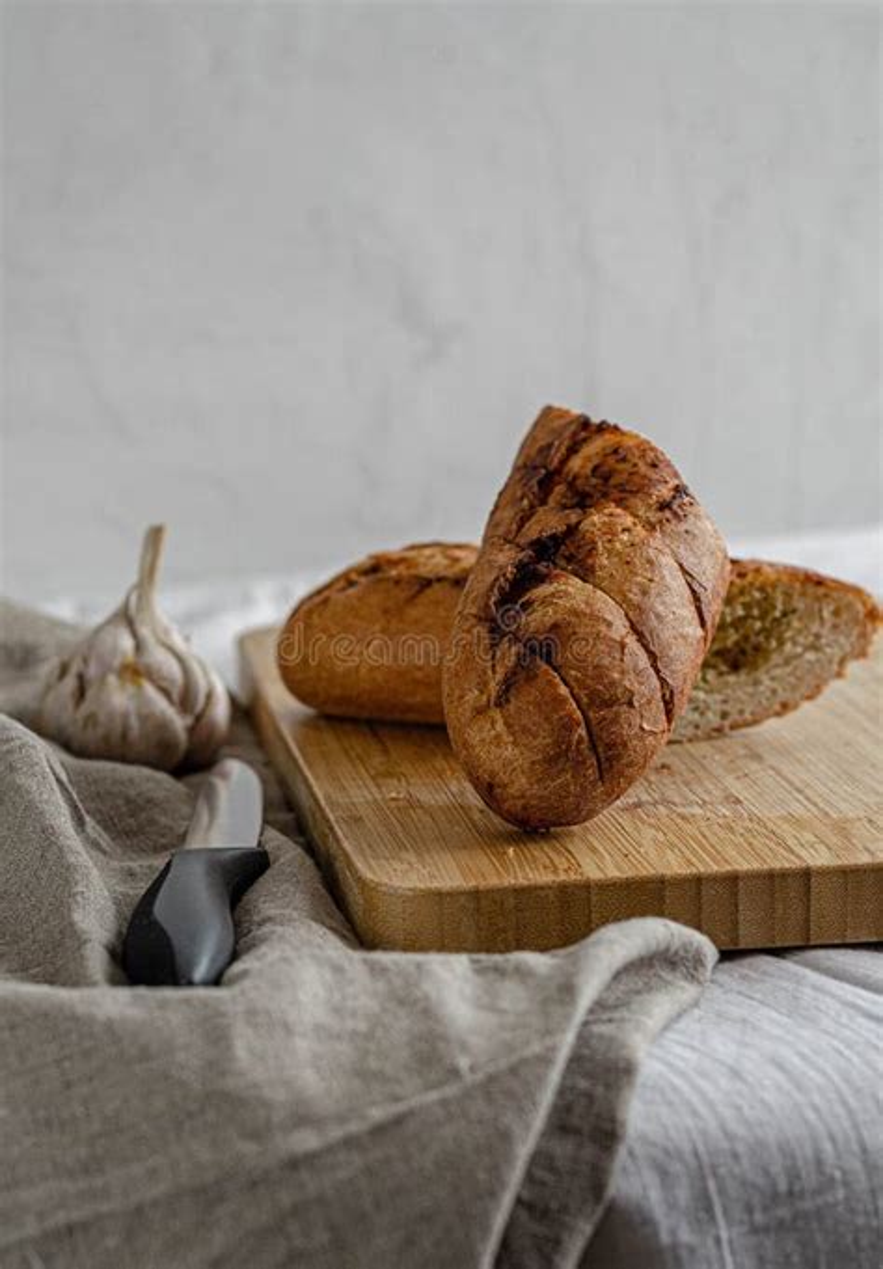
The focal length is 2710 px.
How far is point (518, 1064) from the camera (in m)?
0.625
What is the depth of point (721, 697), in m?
0.841
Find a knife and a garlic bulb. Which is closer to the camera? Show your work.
Knife: at (200, 887), depth ≈ 70.6 cm
Garlic bulb: at (136, 686), depth ≈ 85.2 cm
Comparison: 70.6 < 85.2
Closer: knife
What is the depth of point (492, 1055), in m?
0.629
